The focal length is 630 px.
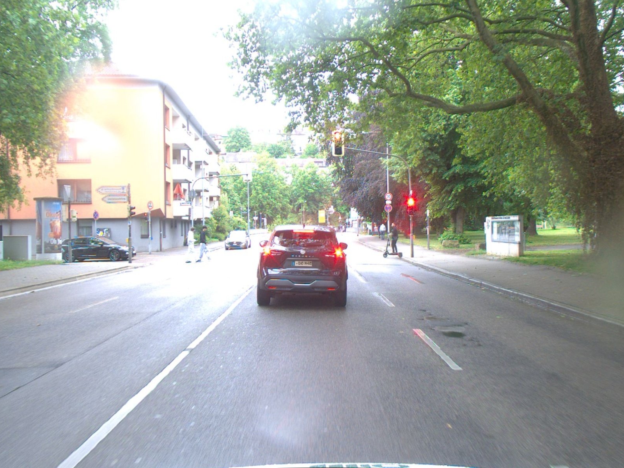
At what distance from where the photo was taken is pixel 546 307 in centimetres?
1291

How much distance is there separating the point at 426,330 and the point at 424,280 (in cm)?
1036

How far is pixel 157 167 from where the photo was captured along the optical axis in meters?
45.1

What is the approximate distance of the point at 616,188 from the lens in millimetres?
20351

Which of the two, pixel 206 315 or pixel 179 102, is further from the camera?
pixel 179 102

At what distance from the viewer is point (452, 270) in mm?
23161

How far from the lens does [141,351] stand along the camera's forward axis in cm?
815

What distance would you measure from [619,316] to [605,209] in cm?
1151

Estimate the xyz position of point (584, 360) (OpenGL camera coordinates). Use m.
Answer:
(3.32, -1.47, -7.60)

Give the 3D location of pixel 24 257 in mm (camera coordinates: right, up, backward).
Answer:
(-13473, -1060, -29887)

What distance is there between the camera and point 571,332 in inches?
384

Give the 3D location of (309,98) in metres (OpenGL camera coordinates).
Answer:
(-0.08, 4.68, -22.84)

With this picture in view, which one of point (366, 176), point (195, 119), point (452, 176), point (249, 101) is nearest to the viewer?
point (249, 101)

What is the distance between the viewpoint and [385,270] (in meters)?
24.9

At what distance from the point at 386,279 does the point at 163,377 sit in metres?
13.9

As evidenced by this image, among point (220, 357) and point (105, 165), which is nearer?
point (220, 357)

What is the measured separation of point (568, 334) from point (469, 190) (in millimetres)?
36740

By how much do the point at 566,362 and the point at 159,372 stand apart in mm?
4746

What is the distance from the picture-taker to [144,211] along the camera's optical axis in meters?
45.1

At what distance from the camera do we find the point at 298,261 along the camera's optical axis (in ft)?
39.6

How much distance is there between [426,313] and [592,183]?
11573 millimetres

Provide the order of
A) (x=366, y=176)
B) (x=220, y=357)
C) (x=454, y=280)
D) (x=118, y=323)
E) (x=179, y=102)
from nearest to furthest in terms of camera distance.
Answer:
(x=220, y=357), (x=118, y=323), (x=454, y=280), (x=179, y=102), (x=366, y=176)

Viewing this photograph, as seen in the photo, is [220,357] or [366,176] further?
[366,176]
